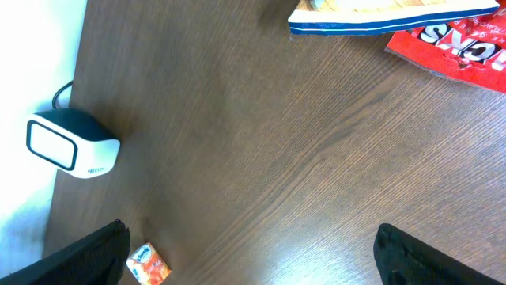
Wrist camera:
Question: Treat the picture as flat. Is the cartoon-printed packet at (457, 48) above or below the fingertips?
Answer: above

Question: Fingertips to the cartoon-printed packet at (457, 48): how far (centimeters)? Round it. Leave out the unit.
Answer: 22

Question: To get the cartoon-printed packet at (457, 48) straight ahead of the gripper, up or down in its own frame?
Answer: up

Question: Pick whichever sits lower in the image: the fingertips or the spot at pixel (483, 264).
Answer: the spot at pixel (483, 264)

